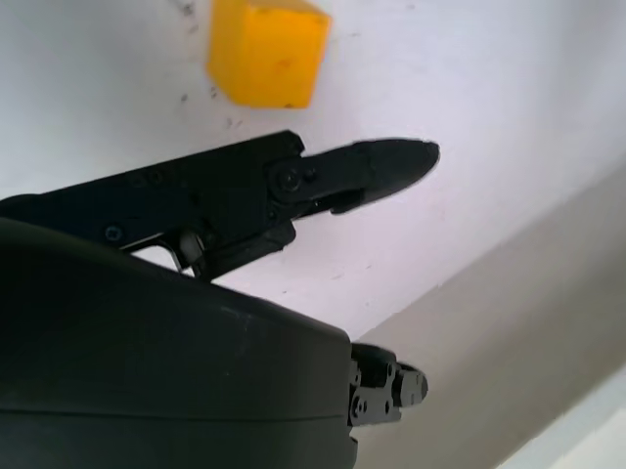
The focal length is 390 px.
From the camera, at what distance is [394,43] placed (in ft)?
0.91

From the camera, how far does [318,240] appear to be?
1.295 feet

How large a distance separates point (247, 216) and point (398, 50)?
0.820 feet

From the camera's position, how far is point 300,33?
19.0 centimetres

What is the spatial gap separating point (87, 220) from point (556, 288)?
710 millimetres

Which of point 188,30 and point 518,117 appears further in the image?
point 518,117

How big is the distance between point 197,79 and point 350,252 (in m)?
0.26

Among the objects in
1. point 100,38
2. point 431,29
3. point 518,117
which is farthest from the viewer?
point 518,117

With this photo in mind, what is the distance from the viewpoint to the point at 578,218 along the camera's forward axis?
0.66m

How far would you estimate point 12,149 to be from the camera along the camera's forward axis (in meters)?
0.20

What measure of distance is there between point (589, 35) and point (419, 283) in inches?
14.23

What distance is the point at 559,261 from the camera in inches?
25.29

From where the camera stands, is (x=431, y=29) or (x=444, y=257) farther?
(x=444, y=257)

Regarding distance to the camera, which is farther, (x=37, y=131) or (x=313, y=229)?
(x=313, y=229)

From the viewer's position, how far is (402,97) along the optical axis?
1.040ft

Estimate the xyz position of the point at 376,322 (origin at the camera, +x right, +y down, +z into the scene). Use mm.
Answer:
(86, 136, 601)

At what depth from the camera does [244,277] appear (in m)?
0.37

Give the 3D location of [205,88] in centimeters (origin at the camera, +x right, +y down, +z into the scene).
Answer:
(-7.0, -9.0, 23.3)

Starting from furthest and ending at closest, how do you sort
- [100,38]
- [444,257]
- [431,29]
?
1. [444,257]
2. [431,29]
3. [100,38]

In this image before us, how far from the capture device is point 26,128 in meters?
0.20

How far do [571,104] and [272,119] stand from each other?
394 millimetres

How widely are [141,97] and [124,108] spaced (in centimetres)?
1.2

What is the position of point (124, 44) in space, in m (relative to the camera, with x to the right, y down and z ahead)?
(-0.102, -0.099, 0.197)
